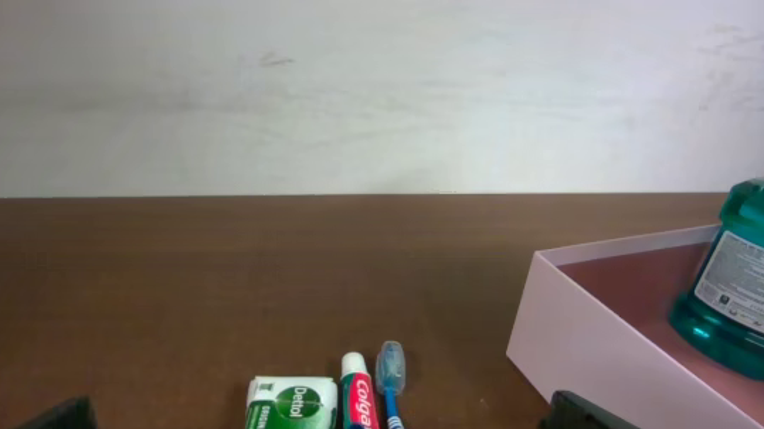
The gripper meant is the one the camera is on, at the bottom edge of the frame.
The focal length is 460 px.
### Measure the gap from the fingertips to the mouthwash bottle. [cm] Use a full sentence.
The distance separating the mouthwash bottle from the fingertips is 37.1 cm.

